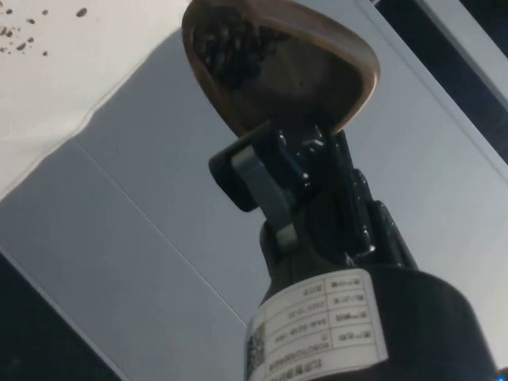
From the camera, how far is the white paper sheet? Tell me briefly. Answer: Maybe 48.4 cm.
